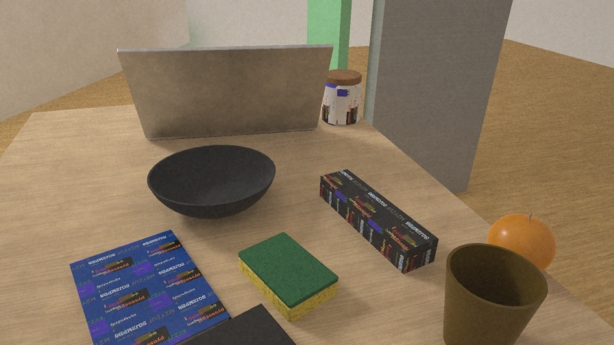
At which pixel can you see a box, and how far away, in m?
(379,221), 0.514 m

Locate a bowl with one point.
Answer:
(212, 180)

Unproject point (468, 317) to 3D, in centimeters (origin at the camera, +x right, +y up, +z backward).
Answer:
(13.7, -12.3, -34.9)

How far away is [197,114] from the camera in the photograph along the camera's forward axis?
2.488 ft

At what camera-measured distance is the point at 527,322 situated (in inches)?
13.57

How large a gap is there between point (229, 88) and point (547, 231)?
526 mm

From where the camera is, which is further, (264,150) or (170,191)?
(264,150)

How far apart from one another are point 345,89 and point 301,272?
19.09 inches

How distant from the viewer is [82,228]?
547mm

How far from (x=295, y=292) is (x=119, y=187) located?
1.219 ft

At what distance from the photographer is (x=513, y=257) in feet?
1.258

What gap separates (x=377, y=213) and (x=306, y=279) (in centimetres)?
14.5

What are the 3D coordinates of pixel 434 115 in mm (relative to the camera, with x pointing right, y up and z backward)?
(581, 262, -1875)

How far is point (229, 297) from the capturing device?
1.464 ft

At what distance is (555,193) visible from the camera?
7.160 ft

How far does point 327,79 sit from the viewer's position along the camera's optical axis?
0.844m

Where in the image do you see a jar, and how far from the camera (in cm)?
(342, 98), 84.2 cm

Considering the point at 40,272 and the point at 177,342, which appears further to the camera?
the point at 40,272

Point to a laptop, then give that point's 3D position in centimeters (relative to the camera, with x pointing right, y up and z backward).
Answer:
[226, 89], at (-14.1, 14.6, -71.8)

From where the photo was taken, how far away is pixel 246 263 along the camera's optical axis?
0.459 metres

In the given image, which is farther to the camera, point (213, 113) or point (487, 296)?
point (213, 113)
